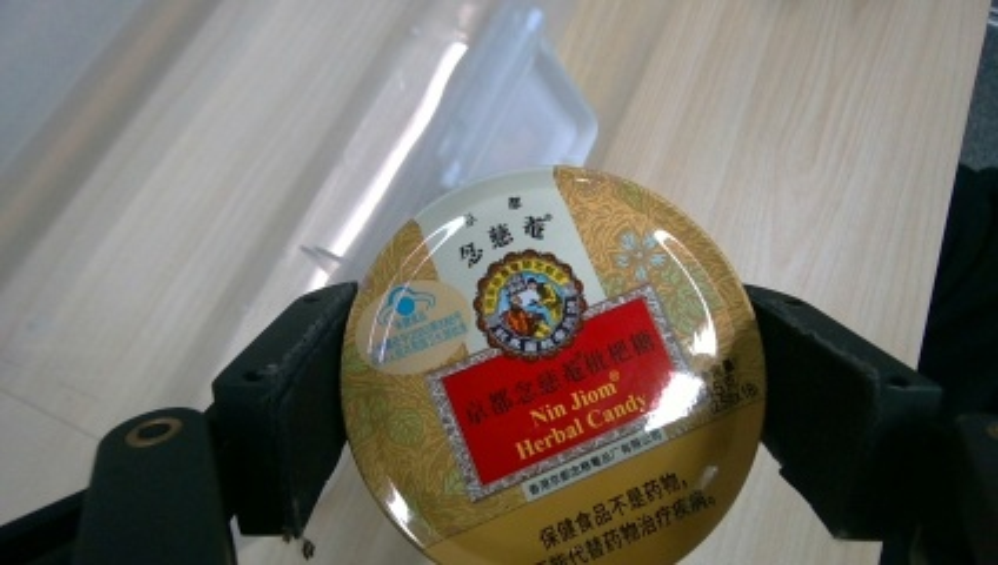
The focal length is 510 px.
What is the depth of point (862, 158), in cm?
25.1
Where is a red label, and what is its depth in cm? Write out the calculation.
Pixel: (535, 406)
Edges: (463, 434), (665, 350)
Apparent size = √((665 - 463)² + (434 - 350)²) = 219 px
Physical size ≈ 3.4 cm
Distance = focal length · physical size / apparent size = 510 · 3.4 / 219 = 7.9 cm
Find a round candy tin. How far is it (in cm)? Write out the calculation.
Pixel: (556, 370)
Edges: (344, 364), (763, 364)
Apparent size = 763 - 344 = 419 px
Physical size ≈ 6.6 cm
Distance = focal length · physical size / apparent size = 510 · 6.6 / 419 = 8.0 cm
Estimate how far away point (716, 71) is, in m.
0.262
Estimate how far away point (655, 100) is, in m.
0.257
